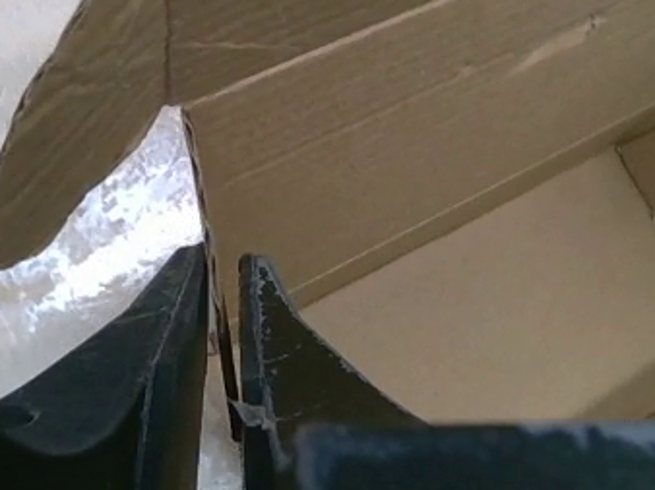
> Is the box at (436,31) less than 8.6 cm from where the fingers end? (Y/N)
Y
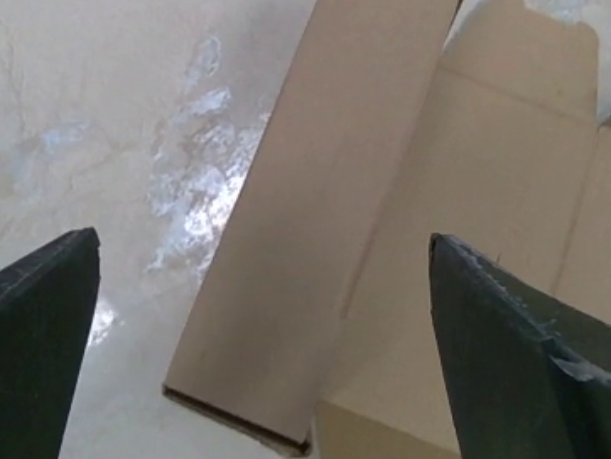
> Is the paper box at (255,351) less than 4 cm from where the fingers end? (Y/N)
N
